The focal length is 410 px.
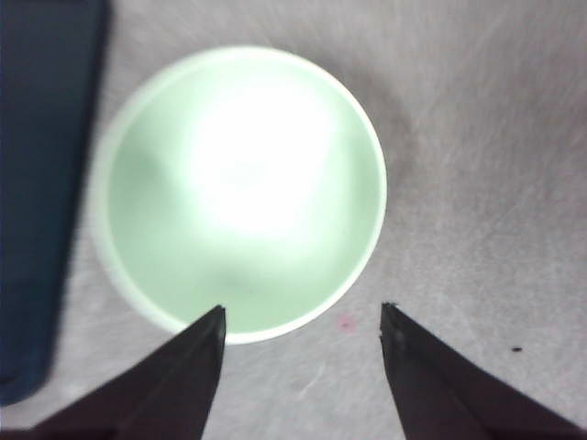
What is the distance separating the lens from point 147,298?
0.199 metres

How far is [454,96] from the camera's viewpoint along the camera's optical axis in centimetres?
23.8

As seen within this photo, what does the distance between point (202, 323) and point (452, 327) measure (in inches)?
6.33

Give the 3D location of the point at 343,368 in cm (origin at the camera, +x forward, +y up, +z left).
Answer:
(23.0, -8.3, -2.3)

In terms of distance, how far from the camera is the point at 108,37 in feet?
0.877

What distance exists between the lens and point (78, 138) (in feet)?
0.842

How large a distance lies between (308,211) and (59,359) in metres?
0.174

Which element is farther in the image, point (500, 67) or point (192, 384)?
point (500, 67)

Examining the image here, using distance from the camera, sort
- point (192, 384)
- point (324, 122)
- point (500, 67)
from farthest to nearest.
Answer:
point (500, 67) → point (324, 122) → point (192, 384)

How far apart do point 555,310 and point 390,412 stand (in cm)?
10.3

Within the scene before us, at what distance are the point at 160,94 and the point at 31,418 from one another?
20.7cm

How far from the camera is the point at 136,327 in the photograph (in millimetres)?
247

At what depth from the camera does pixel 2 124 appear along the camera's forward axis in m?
0.266

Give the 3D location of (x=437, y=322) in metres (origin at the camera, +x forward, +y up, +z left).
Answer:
(0.227, -0.056, -0.074)

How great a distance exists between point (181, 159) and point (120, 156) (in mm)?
37

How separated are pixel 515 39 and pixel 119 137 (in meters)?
0.223

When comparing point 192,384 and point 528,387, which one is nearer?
point 192,384

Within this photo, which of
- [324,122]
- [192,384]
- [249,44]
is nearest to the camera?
[192,384]

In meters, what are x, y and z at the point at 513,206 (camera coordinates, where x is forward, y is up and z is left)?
(0.229, 0.007, -0.116)

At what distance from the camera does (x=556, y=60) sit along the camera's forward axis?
234 mm

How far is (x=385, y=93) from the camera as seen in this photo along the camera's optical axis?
0.243 metres

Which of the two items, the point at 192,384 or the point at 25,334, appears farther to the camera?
the point at 25,334

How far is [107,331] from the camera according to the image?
0.814 feet
